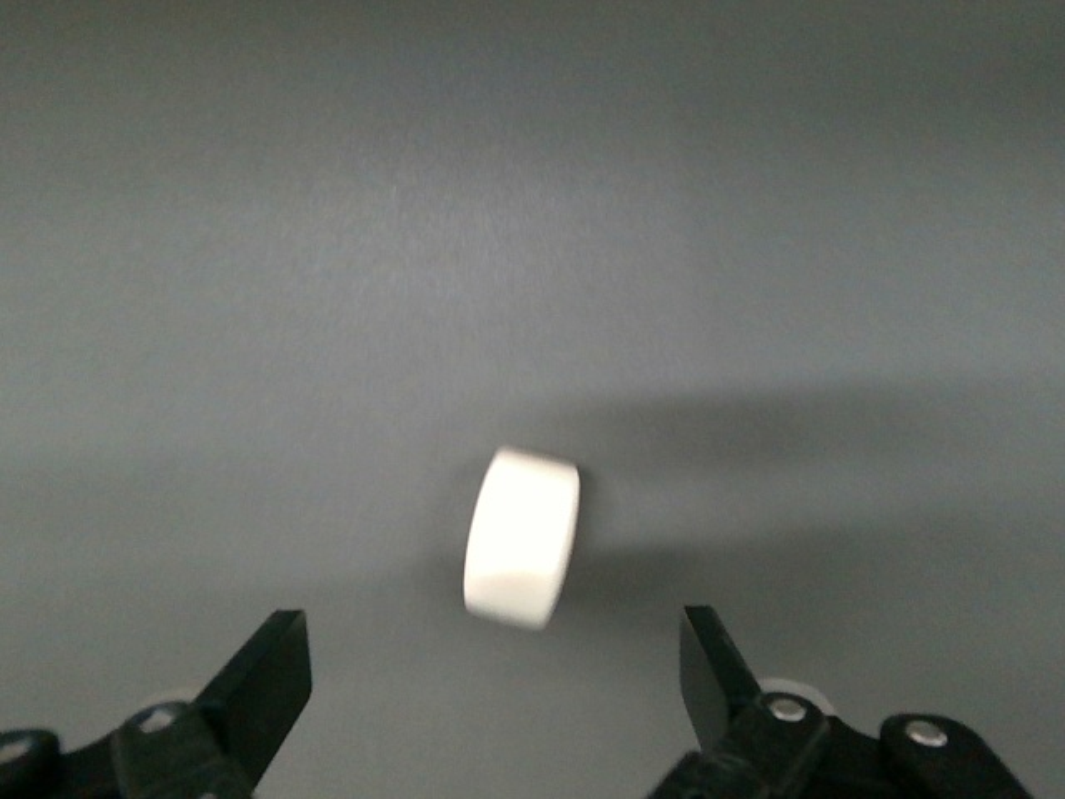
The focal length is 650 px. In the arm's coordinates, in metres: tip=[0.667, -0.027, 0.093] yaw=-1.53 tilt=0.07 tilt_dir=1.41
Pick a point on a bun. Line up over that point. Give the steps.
Bun: pixel (523, 538)
Where the gripper would land: (519, 576)
Offset right in the image ≈ 0.001 m
Offset up in the image ≈ 0.013 m
Image right, in the arm's axes = (cos(yaw), sin(yaw)) = (cos(-1.53), sin(-1.53)) = (0.041, -0.999)
Image up, in the arm's axes = (-sin(yaw), cos(yaw)) = (0.999, 0.041)
Move = offset right * image right + offset up * image up = 0.001 * (0.041, -0.999) + 0.013 * (0.999, 0.041) = (0.013, 0.000) m
New position = tip + move = (0.667, -0.027) + (0.013, 0.000) = (0.680, -0.027) m
Length of the move = sqrt(0.013^2 + 0.000^2) = 0.013 m
Lined up already (within 0.02 m)? 0.013 < 0.02, so yes
